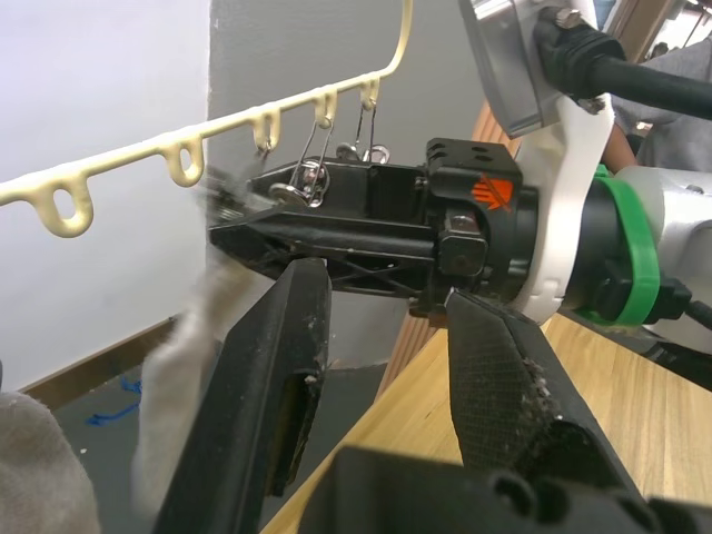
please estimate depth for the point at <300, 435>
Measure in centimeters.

6.8

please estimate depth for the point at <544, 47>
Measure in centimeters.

10.5

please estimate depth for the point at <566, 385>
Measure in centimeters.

6.7

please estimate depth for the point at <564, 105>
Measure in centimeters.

11.3

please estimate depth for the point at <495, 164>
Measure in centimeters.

13.6

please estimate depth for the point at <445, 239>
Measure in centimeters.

12.0

